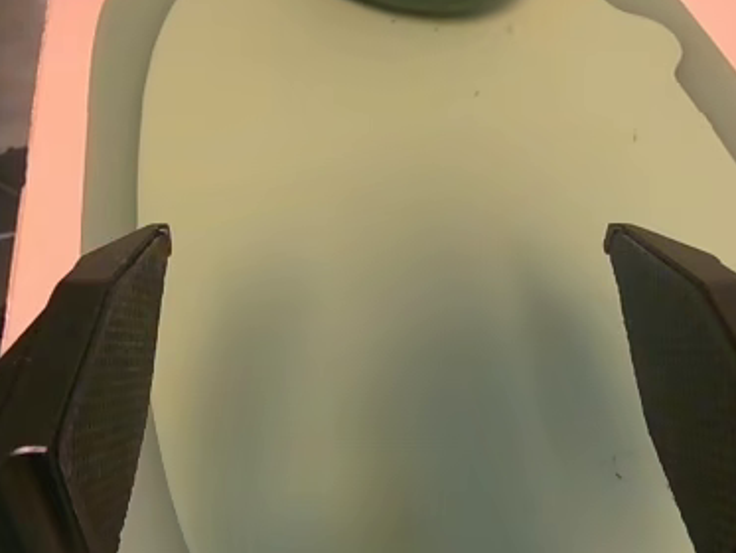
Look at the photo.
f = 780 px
the spot at pixel (364, 348) vs the spot at pixel (458, 137) farther: spot at pixel (458, 137)
farther from viewpoint the spot at pixel (326, 536) vs the spot at pixel (735, 117): spot at pixel (735, 117)
the spot at pixel (125, 28) camera range (inches): 11.5
camera-to-spot at pixel (184, 64) distance (inches): 11.0
depth at the spot at pixel (448, 103) (inches): 10.6
